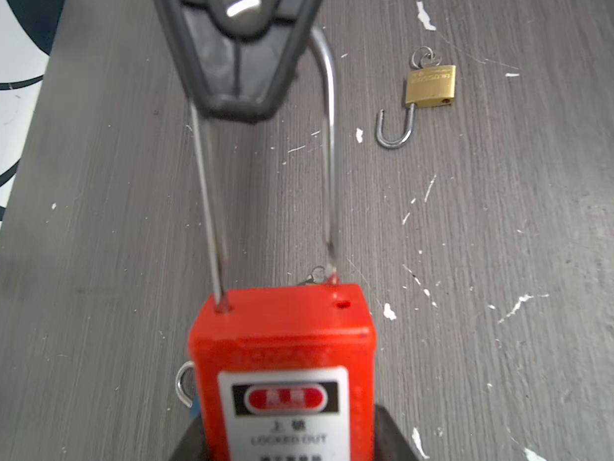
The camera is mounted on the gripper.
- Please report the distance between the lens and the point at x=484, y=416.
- That's 0.202 metres.
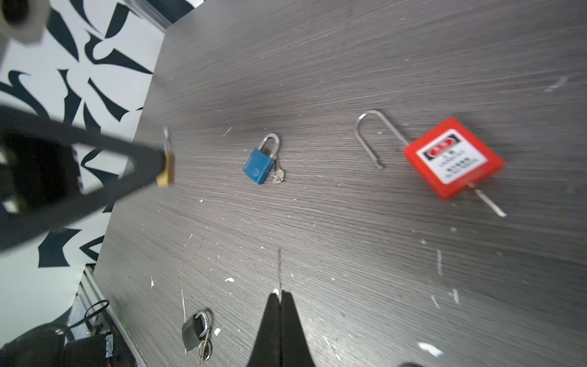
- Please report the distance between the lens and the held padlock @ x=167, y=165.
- That's 0.132 metres.
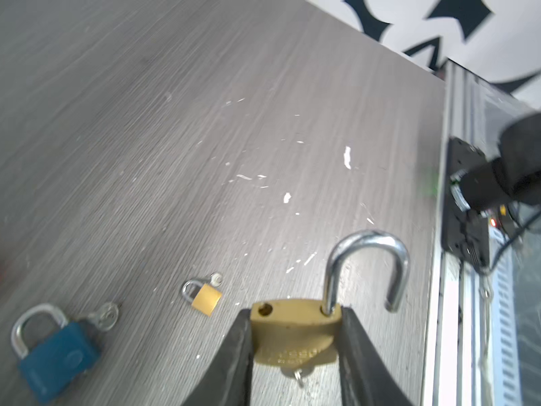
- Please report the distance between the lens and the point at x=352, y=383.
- That's 0.070 metres.
